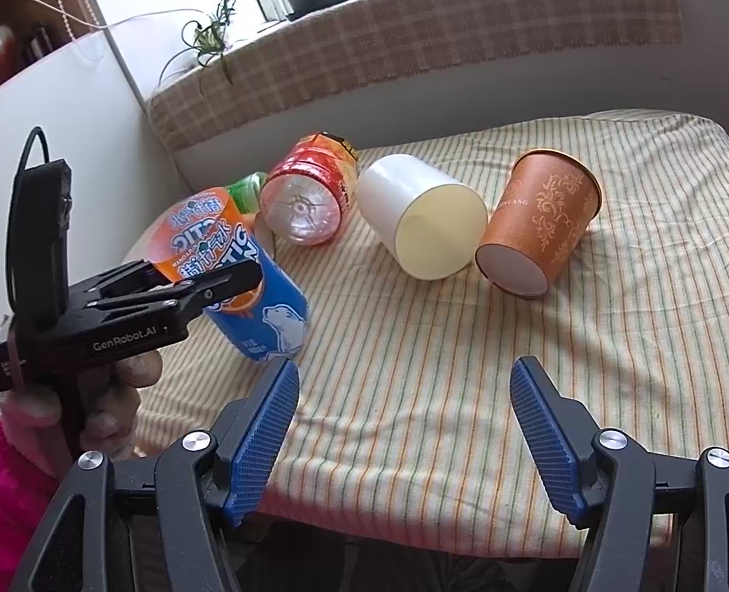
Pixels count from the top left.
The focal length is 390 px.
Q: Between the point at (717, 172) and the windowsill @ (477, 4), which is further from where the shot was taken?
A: windowsill @ (477, 4)
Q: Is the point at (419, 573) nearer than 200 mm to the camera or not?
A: No.
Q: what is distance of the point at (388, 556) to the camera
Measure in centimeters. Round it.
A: 40
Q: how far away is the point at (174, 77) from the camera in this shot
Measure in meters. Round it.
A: 0.67
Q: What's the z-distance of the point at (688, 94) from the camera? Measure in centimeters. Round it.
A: 36
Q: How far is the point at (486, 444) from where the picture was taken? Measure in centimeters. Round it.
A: 19
